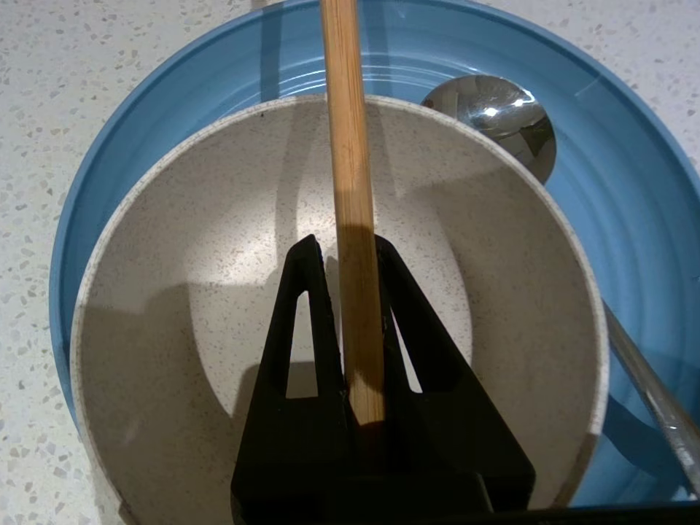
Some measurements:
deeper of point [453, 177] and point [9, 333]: point [9, 333]
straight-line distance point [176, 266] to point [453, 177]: 8.4 cm
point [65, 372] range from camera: 12.3 cm
